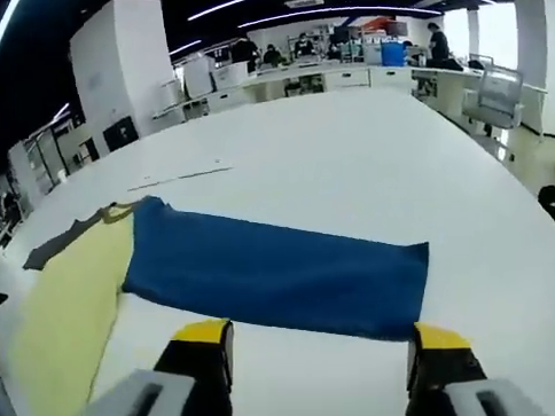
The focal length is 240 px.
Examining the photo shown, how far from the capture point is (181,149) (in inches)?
24.54

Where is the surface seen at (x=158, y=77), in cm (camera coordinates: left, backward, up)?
(161.1, -254.6, 166.6)

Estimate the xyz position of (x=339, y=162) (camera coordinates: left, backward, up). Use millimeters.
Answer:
(-91, -342, 68)

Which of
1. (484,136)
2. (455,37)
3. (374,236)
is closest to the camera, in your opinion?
(374,236)

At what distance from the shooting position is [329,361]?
0.426ft

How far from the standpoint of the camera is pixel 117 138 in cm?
225.2

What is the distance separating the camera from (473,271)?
0.471ft

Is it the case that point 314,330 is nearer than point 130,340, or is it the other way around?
point 314,330

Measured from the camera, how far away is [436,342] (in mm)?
70

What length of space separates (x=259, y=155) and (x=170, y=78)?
3.219 m

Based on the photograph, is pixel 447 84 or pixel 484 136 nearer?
pixel 484 136

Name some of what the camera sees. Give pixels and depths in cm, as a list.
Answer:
- blue sleeve (281, 272): 20.2 cm

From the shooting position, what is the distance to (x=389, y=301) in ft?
0.493

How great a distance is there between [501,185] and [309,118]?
0.455 m

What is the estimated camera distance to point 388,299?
0.152 metres

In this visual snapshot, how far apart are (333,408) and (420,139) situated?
0.414m

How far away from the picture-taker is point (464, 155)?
287 millimetres

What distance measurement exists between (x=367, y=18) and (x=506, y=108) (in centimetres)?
434.4
